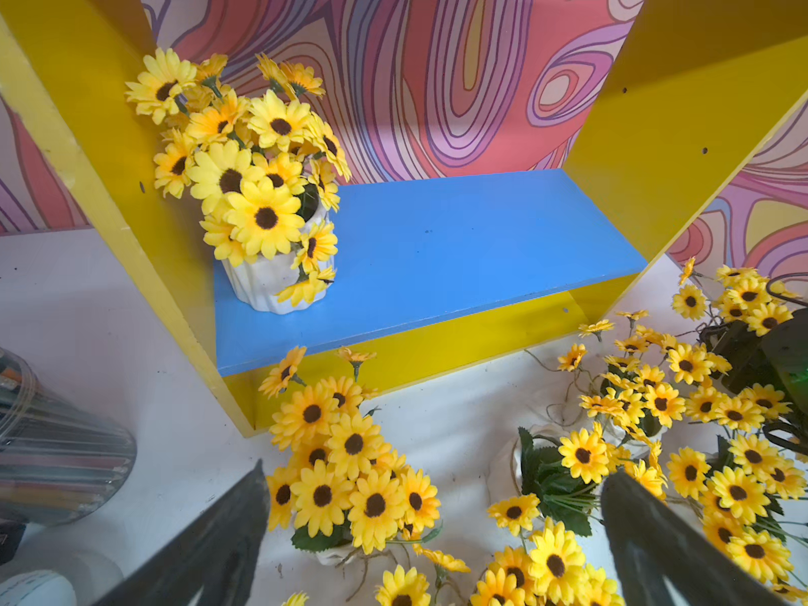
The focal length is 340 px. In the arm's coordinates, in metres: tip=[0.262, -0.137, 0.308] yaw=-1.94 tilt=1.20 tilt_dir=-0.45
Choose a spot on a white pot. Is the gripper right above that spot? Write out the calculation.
White pot: at (260, 281)
Spot straight below the gripper: (366, 577)
Offset right in the picture ≈ -0.112 m
Offset up in the picture ≈ 0.156 m
Picture right, in the arm's axes = (cos(yaw), sin(yaw)) = (cos(-1.94), sin(-1.94)) = (-0.361, -0.933)
Picture up, in the arm's axes = (-sin(yaw), cos(yaw)) = (0.933, -0.361)
Move = offset right · picture right + offset up · picture up = -0.112 · (-0.361, -0.933) + 0.156 · (0.933, -0.361) = (0.186, 0.048) m
Target = tip + move = (0.262, -0.137) + (0.186, 0.048) = (0.448, -0.089) m
Length of the move = √(0.186² + 0.048²) = 0.192 m
Lined up (within 0.02 m)? 0.192 ≥ 0.02, so no
